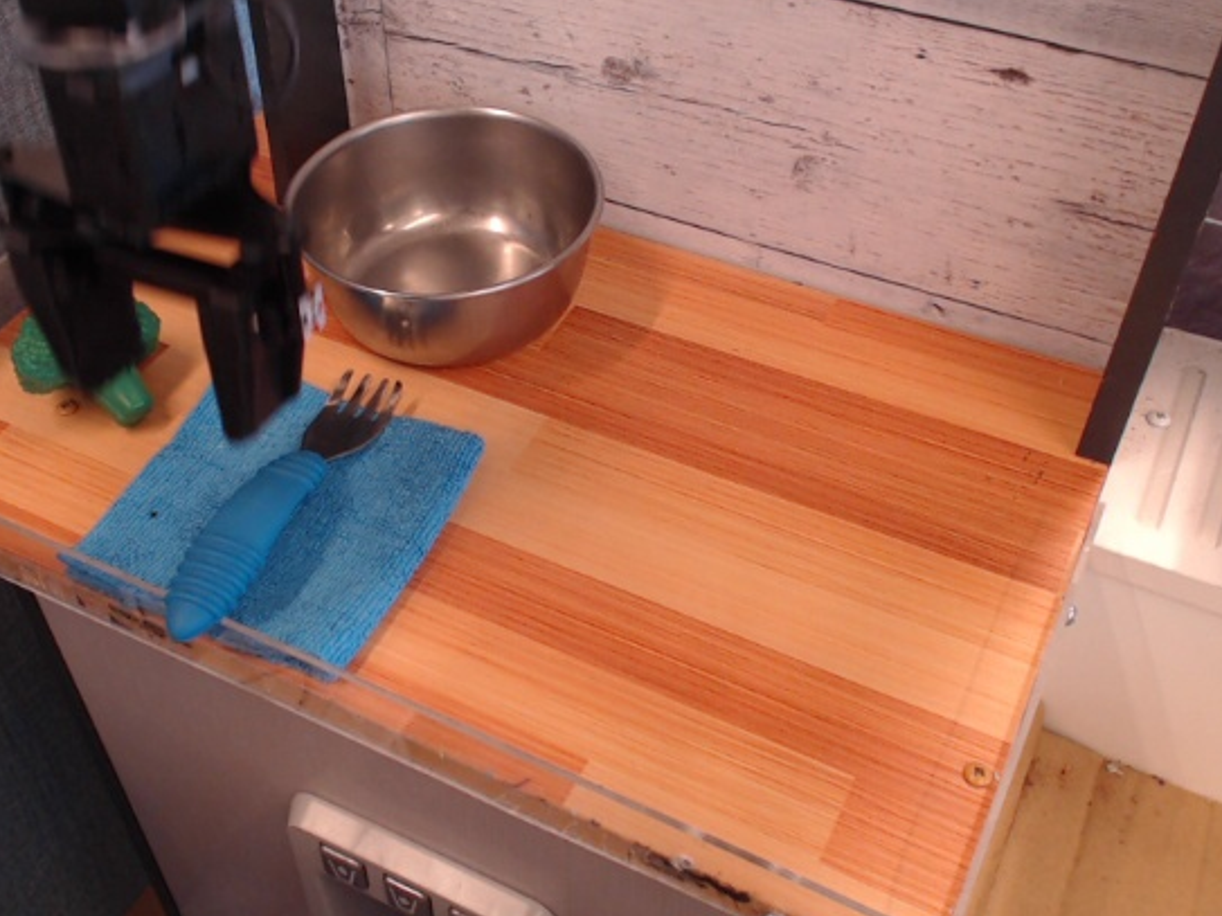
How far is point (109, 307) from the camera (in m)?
0.39
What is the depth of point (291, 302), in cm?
34.3
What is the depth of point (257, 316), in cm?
34.5
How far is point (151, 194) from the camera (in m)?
0.34
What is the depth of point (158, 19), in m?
0.32
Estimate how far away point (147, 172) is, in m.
0.33
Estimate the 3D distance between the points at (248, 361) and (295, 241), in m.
0.04
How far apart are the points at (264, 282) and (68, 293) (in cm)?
6.9
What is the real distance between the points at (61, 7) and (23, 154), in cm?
6.5
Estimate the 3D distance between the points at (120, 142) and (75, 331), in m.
0.07
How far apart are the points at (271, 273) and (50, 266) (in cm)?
6.8
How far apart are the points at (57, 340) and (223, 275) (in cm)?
7.1
